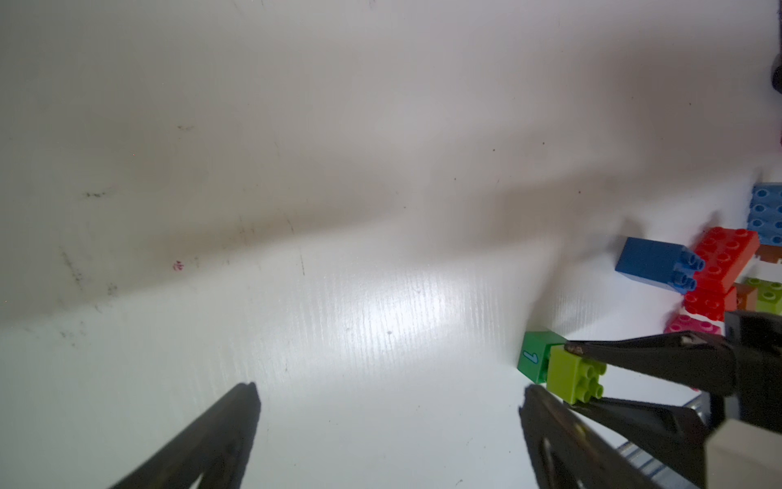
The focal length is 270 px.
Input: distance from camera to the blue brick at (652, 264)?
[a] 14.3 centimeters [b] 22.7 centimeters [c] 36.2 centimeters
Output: [b] 22.7 centimeters
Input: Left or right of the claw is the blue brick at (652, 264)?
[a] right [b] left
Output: [a] right
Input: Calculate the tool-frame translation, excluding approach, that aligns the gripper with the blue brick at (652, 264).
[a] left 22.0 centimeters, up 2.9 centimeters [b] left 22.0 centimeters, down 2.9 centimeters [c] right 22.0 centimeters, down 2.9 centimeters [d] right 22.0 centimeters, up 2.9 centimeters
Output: [c] right 22.0 centimeters, down 2.9 centimeters
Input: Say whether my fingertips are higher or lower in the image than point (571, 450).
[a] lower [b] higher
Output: [b] higher
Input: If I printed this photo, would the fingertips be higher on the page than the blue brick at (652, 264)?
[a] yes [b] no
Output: [b] no
